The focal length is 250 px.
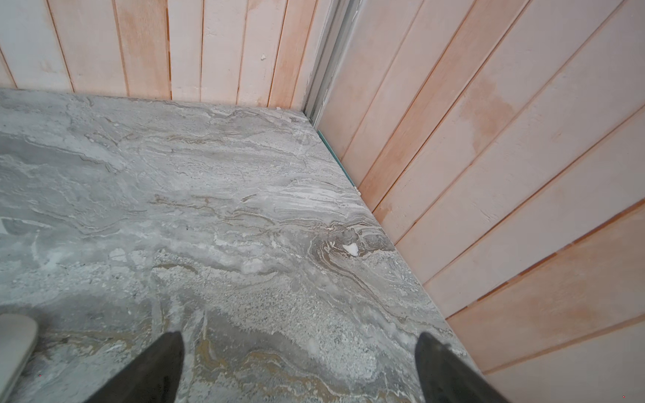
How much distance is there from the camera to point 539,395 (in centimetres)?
30.0

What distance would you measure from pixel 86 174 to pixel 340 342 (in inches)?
12.87

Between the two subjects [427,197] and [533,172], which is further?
[427,197]

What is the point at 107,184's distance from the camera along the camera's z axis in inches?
10.24

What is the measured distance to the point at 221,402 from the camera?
0.181 m

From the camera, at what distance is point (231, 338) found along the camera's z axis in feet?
0.693

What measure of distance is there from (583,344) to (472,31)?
33.5 cm

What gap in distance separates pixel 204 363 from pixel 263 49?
43.3 centimetres

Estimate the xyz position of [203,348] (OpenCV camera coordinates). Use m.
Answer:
(-0.100, 0.115, 0.198)

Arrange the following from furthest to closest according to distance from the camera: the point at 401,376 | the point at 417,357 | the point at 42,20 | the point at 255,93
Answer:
1. the point at 255,93
2. the point at 42,20
3. the point at 401,376
4. the point at 417,357

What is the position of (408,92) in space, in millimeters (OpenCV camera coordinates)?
(130, -158, 400)

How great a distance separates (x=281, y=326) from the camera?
0.771 feet

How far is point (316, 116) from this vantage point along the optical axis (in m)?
0.543

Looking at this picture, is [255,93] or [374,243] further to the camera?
[255,93]

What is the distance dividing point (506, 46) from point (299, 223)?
0.300 m

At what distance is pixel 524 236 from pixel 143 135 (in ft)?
1.626

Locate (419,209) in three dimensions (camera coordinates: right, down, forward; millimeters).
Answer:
(149, 11, 405)

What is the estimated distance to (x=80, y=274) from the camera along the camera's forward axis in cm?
19.7

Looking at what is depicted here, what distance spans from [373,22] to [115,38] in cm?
39.6

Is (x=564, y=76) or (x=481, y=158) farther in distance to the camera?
(x=481, y=158)

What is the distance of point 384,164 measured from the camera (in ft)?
1.483

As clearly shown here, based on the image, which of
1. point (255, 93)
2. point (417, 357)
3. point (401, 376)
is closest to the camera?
point (417, 357)

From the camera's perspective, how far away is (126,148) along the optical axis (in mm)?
304
